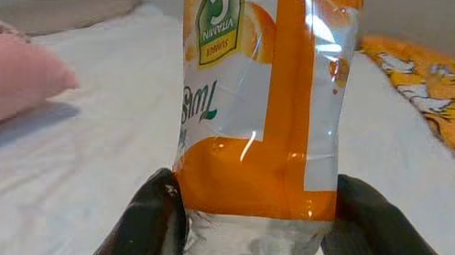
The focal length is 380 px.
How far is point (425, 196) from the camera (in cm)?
46.2
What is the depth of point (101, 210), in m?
0.328
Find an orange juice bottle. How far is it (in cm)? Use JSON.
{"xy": [273, 6], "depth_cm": 7.7}
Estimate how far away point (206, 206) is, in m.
0.080
